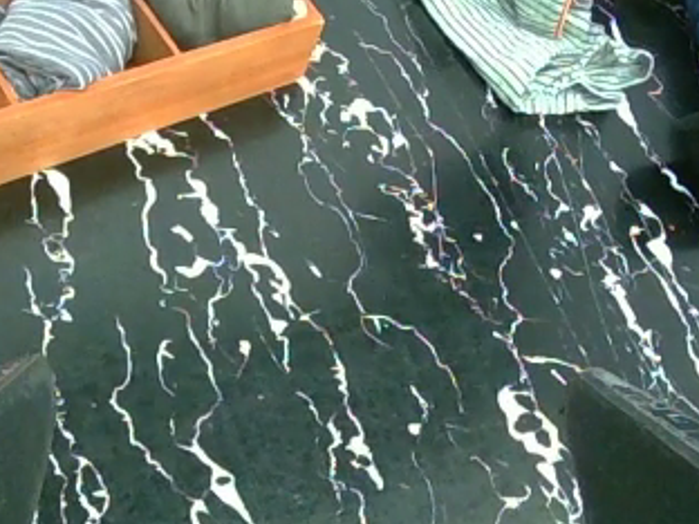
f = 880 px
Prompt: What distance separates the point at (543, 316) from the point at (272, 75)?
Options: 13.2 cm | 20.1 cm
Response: 20.1 cm

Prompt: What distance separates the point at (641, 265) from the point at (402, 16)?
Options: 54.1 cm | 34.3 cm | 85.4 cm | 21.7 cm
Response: 21.7 cm

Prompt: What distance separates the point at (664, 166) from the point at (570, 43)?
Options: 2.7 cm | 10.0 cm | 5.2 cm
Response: 10.0 cm

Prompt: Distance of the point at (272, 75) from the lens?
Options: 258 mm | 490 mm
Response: 490 mm

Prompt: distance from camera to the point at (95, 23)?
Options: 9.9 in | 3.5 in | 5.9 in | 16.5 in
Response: 16.5 in

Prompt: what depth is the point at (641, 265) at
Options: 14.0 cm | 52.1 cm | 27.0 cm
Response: 52.1 cm

